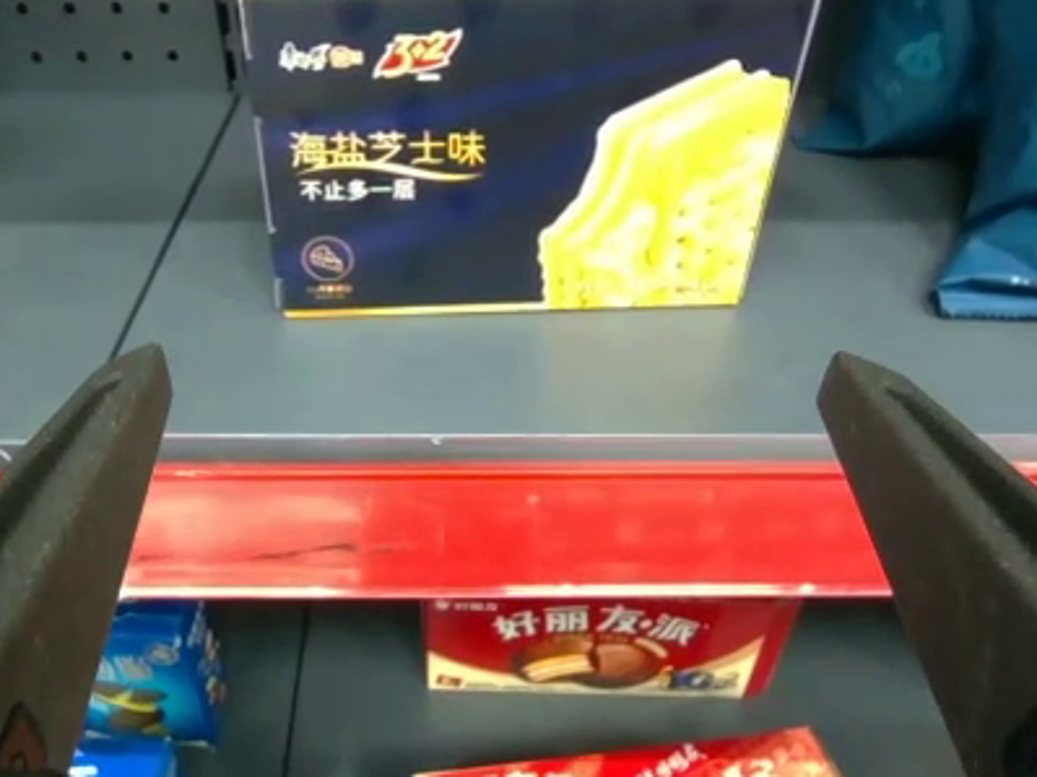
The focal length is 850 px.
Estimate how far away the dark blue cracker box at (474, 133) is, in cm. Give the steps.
True size ≈ 15.7 cm
Endpoints: (256, 139), (786, 126)
Size in the image = √((786 - 256)² + (139 - 126)²) = 530 px
Distance from the camera = focal length · true size / size in the image = 850 · 15.7 / 530 = 25.2 cm
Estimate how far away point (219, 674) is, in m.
0.594
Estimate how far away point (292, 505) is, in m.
0.241
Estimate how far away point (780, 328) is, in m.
0.281
